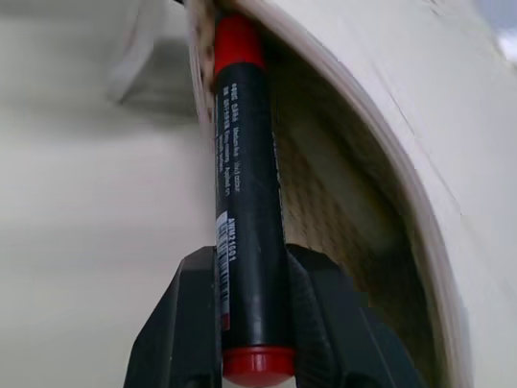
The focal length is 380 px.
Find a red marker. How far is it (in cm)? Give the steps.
Pixel: (243, 192)
Endpoints: (216, 203), (279, 199)
Size in pixels = sqrt((279 - 216)^2 + (203 - 199)^2) = 63 px
True size: about 1.7 cm
Depth = focal length * true size / size in pixels = 380 * 1.7 / 63 = 10.3 cm
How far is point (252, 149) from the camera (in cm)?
10.4
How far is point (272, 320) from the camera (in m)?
0.080
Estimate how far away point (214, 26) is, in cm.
12.6
